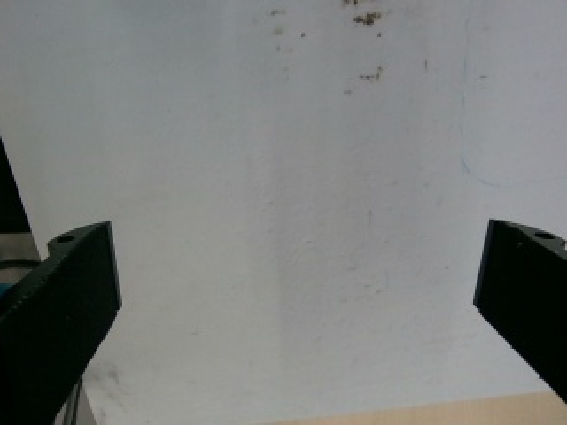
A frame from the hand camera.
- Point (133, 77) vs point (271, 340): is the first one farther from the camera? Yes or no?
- no
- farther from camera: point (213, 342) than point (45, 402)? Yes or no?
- yes
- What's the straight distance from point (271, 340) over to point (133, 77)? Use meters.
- 0.217 metres
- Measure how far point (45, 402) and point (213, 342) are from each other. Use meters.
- 0.246 metres
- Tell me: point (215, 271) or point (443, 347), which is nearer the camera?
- point (215, 271)
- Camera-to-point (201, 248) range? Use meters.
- 0.274 metres
